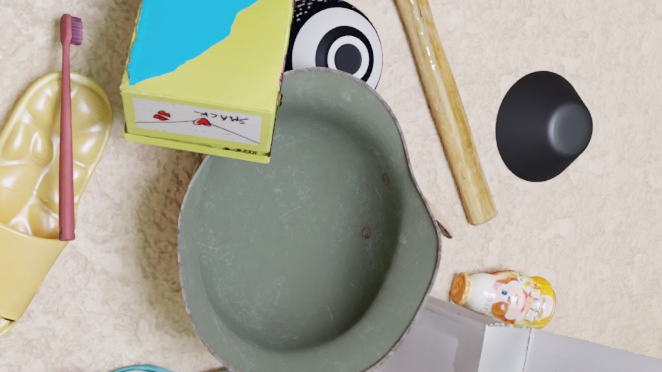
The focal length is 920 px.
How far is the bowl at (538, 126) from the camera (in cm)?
99.8
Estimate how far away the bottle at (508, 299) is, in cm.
99.5
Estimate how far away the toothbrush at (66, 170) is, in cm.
74.7
